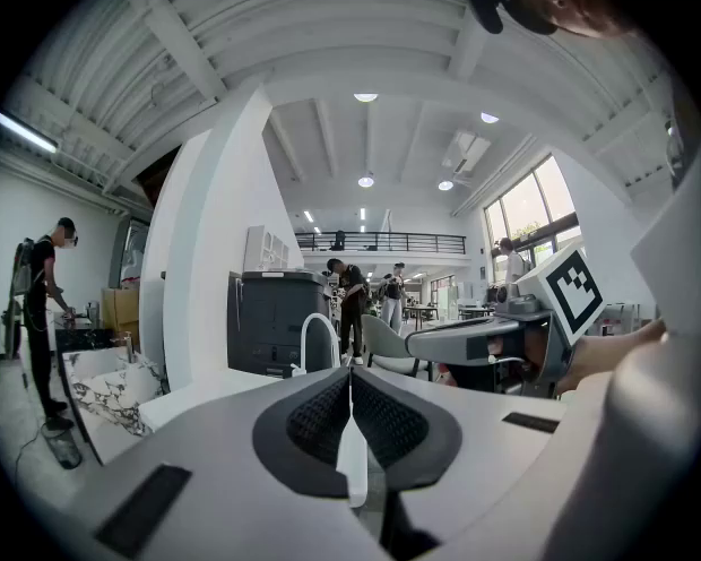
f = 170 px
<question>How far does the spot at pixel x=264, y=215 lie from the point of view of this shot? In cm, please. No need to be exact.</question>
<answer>259</answer>
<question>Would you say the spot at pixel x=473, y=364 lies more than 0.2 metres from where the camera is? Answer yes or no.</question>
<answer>no</answer>
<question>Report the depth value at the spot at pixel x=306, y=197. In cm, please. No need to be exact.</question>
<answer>607</answer>
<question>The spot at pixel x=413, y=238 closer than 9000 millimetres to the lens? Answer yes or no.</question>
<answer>yes</answer>
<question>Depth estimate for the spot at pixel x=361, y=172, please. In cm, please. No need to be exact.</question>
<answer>578</answer>
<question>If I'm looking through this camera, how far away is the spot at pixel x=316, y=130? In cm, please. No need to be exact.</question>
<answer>408</answer>
